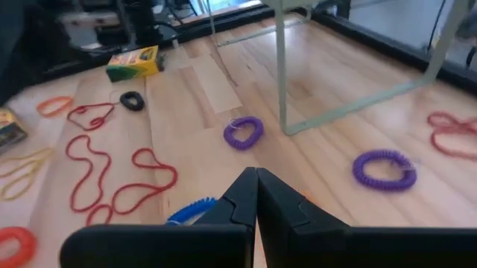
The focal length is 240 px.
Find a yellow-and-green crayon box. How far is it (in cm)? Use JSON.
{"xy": [133, 64], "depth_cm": 45.6}
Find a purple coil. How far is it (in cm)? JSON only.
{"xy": [376, 155], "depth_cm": 24.3}
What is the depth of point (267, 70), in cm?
41.2
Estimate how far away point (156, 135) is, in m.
0.330
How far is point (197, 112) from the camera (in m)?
0.353
